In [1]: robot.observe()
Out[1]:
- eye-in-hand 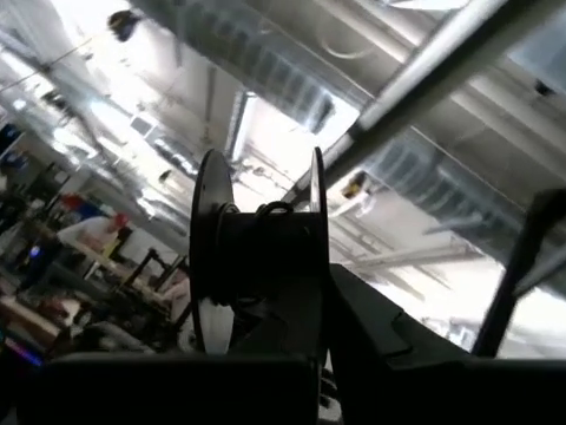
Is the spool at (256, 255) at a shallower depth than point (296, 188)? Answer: Yes.
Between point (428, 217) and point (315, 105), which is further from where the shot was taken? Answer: Looks like point (428, 217).
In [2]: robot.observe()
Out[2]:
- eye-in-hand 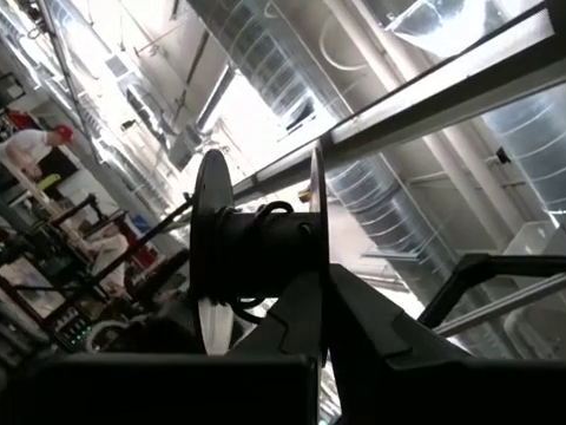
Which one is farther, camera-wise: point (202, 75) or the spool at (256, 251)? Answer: That would be point (202, 75).
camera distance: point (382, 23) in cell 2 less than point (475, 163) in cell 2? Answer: Yes.
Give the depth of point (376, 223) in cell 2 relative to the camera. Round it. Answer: Maybe 2.9 m.
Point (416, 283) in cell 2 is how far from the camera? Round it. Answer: Close to 3.1 m.
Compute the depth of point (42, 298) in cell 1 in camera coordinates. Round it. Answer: The depth is 2.1 m.
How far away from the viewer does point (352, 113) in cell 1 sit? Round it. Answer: Roughly 2.6 m from the viewpoint.
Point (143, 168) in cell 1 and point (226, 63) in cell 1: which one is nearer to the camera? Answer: Closer: point (226, 63) in cell 1
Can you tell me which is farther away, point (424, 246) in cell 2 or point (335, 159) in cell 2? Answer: Point (424, 246) in cell 2 is the farther one.
